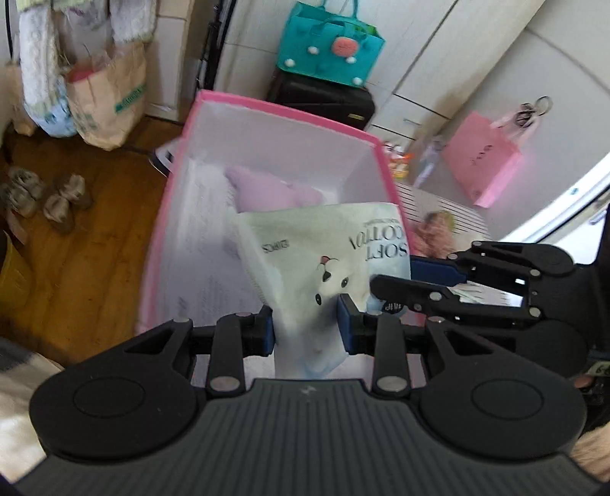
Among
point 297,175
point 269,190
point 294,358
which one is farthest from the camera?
point 297,175

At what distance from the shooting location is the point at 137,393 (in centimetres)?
4.9

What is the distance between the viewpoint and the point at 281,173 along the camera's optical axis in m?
0.345

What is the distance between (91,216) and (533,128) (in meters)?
1.642

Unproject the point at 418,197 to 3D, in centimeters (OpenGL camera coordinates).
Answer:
(19.6, 6.7, -47.5)

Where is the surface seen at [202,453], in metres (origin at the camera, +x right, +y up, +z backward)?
(-0.018, -0.038, -0.036)

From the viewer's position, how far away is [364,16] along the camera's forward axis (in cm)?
75.3

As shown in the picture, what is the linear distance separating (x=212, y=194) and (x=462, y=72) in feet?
3.838

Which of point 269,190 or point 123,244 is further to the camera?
point 123,244

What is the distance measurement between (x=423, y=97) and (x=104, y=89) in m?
1.234

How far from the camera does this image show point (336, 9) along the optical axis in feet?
2.393

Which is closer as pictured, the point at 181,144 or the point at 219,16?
the point at 181,144

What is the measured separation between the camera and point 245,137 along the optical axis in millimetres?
293

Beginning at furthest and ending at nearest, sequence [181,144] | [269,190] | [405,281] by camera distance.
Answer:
1. [269,190]
2. [181,144]
3. [405,281]

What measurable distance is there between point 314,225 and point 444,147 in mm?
1153

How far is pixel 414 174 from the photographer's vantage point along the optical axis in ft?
4.218

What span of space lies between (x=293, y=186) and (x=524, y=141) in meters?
0.951

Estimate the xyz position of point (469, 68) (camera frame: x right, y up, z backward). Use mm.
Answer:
(688, 703, -904)

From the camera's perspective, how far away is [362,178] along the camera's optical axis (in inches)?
13.07

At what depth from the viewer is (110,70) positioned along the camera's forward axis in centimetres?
62.8

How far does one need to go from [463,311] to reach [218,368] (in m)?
0.128

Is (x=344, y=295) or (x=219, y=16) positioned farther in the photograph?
(x=219, y=16)

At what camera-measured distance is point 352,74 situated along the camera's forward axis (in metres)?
0.799
